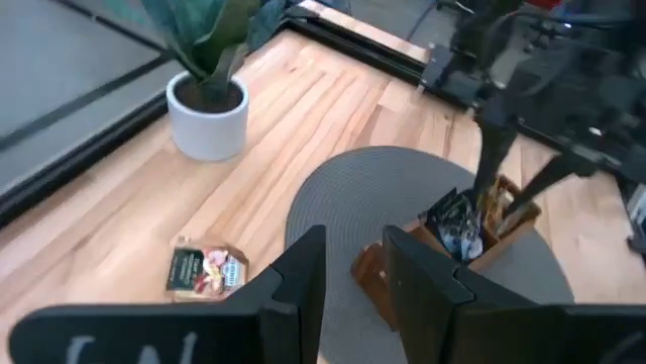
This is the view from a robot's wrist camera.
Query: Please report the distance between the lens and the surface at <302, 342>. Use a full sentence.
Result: From the lens, the surface at <302, 342> is about 0.062 metres away.
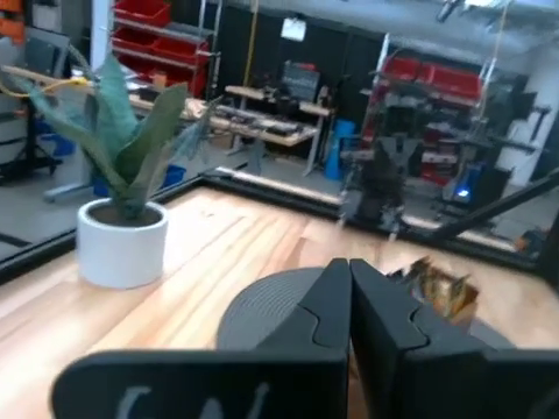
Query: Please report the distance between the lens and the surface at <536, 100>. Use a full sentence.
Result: From the lens, the surface at <536, 100> is about 3.877 metres away.
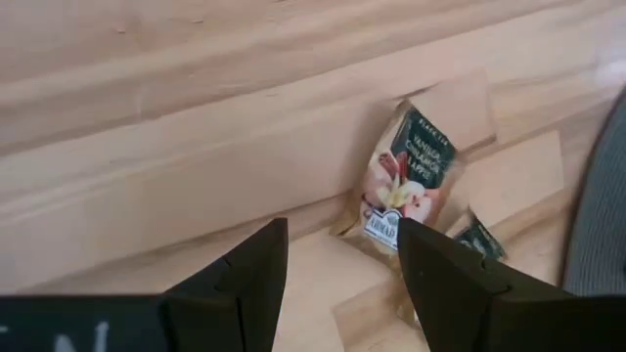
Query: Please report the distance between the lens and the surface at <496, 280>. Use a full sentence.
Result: From the lens, the surface at <496, 280> is about 0.064 metres away.
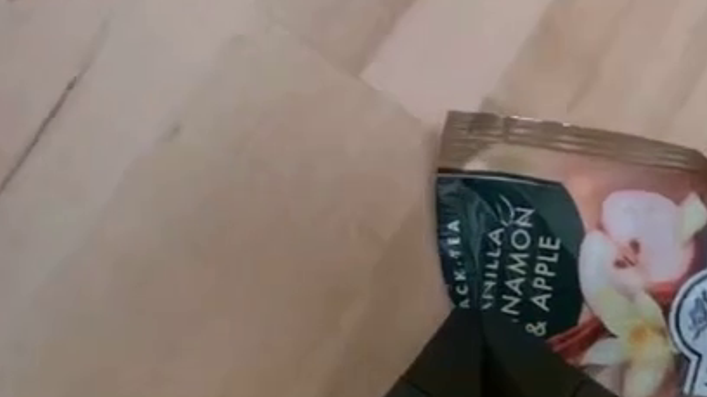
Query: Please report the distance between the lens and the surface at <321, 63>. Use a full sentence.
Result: From the lens, the surface at <321, 63> is about 0.107 metres away.
